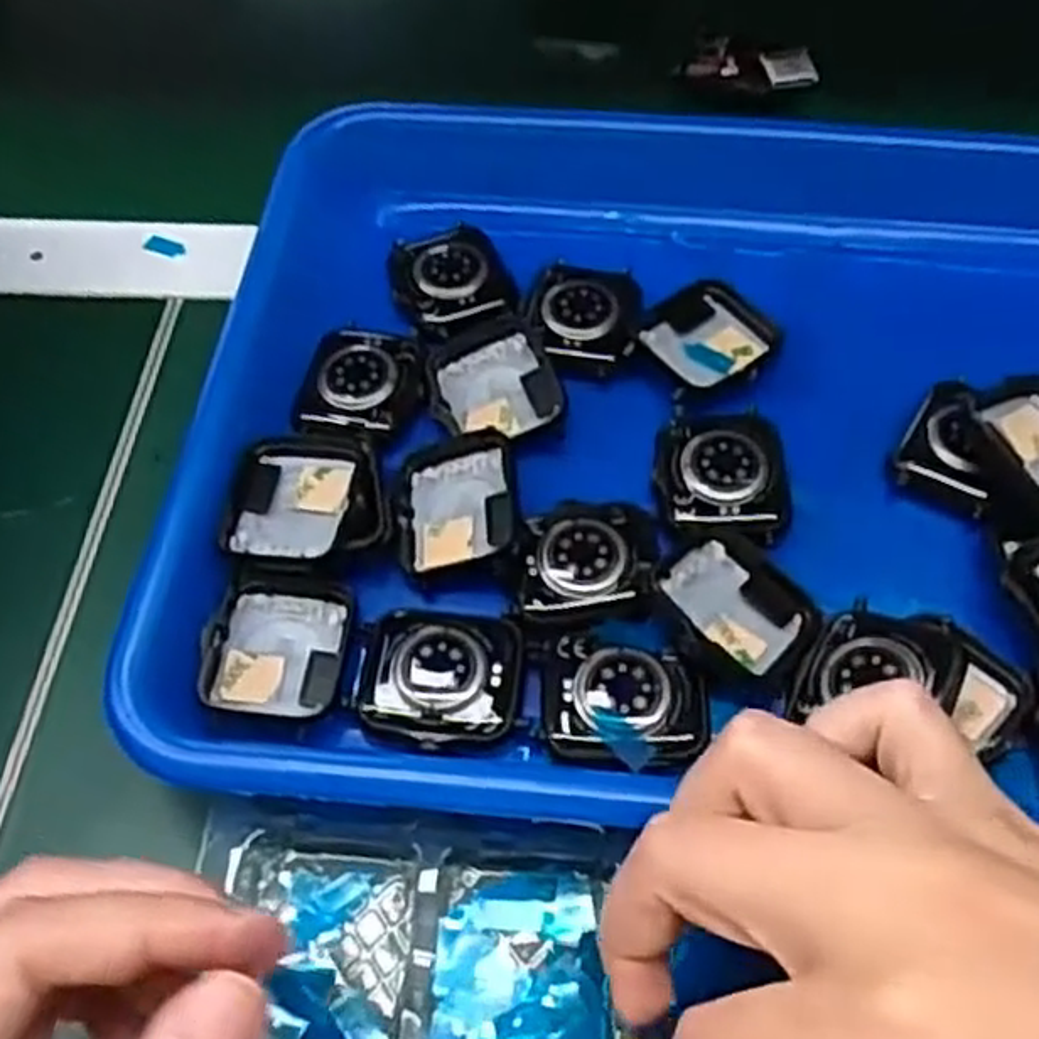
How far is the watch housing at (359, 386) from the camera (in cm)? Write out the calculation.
Edge pixels: (299, 389), (425, 389)
Physical span: about 3.9 cm
Span in pixels = 425 - 299 = 126 px
Focal length: about 1060 px
Depth = focal length * physical span / span in pixels = 1060 * 3.9 / 126 = 32.8 cm
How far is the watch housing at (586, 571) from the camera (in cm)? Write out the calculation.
Edge pixels: (517, 561), (655, 561)
Physical span: about 3.8 cm
Span in pixels = 655 - 517 = 138 px
Depth = focal length * physical span / span in pixels = 1060 * 3.8 / 138 = 29.2 cm
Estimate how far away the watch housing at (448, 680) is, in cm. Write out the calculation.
Edge pixels: (355, 684), (522, 684)
Physical span: about 4.3 cm
Span in pixels = 522 - 355 = 167 px
Depth = focal length * physical span / span in pixels = 1060 * 4.3 / 167 = 27.3 cm
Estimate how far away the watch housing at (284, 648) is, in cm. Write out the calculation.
Edge pixels: (201, 646), (346, 646)
Physical span: about 3.9 cm
Span in pixels = 346 - 201 = 145 px
Depth = focal length * physical span / span in pixels = 1060 * 3.9 / 145 = 28.5 cm
